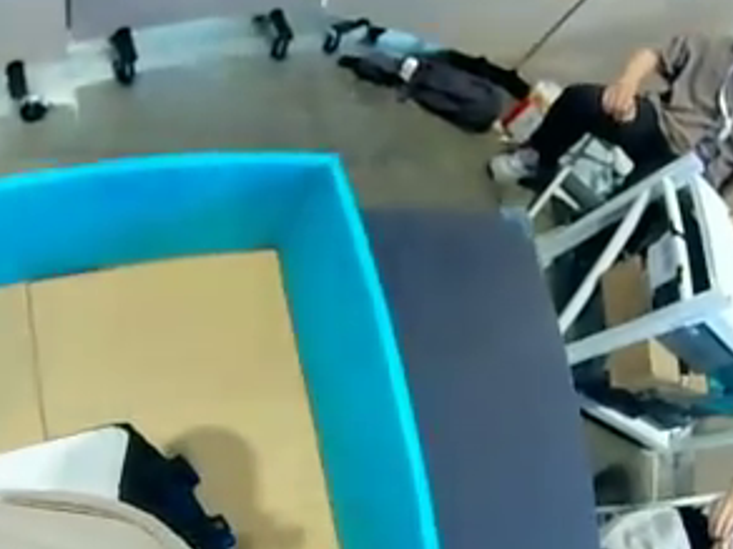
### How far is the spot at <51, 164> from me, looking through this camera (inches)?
about 47.1 inches

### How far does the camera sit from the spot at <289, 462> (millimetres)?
about 390 millimetres

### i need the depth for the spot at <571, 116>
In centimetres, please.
about 156.1 centimetres

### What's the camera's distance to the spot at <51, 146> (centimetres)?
about 121.7 centimetres

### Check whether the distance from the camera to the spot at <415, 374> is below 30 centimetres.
no

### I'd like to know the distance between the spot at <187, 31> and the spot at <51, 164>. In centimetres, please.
about 68.3 centimetres

